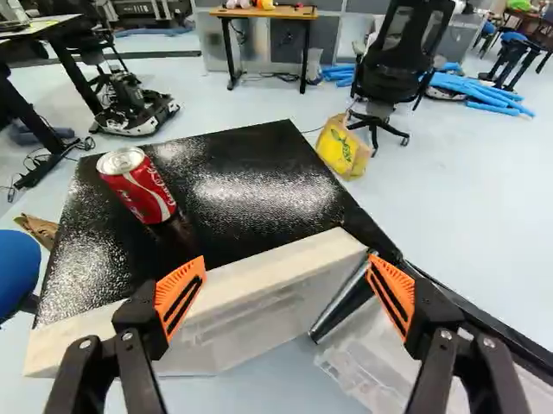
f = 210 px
Q: ok so the point at (396, 37) and the point at (151, 304), which one is further away from the camera in this shot
A: the point at (396, 37)
Q: What depth does the camera see the point at (259, 28) at?
A: approx. 2.34 m
Q: So how far away from us is the point at (307, 89) in this picture?
A: approx. 2.54 m
Q: Estimate the distance between the camera and the point at (306, 116).
A: approx. 2.15 m
Q: what depth is the point at (200, 113) at
A: approx. 2.10 m
